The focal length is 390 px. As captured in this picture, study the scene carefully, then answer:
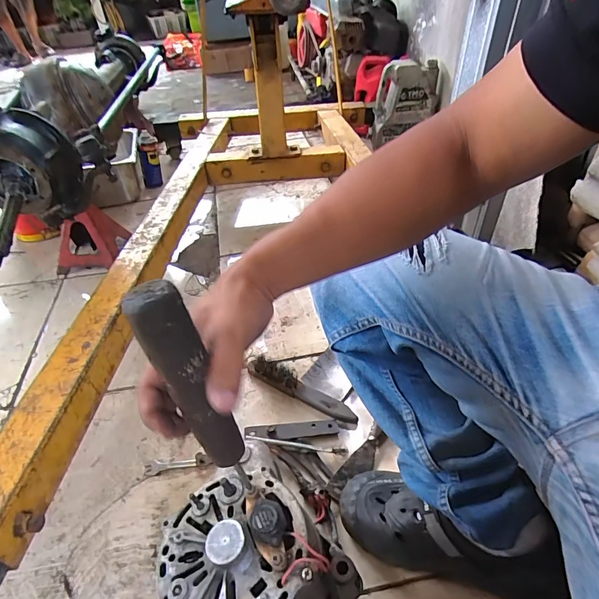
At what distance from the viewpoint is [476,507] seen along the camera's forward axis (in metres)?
0.414

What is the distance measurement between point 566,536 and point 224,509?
27.8 centimetres

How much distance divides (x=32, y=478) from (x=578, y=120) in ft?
2.096

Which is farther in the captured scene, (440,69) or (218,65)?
(218,65)

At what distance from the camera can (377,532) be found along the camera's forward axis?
519 mm

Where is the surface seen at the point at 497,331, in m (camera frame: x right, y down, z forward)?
(0.179, 0.029, 0.357)

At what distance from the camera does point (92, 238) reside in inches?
40.59

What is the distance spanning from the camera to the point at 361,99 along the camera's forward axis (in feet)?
5.219

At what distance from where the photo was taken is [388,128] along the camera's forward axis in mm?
1420

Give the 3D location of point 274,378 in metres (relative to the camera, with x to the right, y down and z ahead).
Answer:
(-0.047, 0.146, 0.728)

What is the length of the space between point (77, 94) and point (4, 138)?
1.069ft

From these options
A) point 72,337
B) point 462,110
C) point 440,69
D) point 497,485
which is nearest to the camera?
point 462,110

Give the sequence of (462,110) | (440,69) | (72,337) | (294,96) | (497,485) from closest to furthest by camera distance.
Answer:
(462,110)
(497,485)
(72,337)
(440,69)
(294,96)

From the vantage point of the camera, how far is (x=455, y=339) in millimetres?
370

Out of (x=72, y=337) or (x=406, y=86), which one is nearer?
(x=72, y=337)

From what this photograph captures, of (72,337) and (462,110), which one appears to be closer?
(462,110)

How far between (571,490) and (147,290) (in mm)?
327

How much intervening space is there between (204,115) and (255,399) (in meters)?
1.108

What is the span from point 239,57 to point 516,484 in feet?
9.070

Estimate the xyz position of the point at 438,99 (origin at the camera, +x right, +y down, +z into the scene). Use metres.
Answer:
(0.479, -0.687, 1.374)

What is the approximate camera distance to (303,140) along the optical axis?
1.728 metres

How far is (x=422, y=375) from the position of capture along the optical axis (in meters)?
0.432

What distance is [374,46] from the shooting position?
157.8 cm
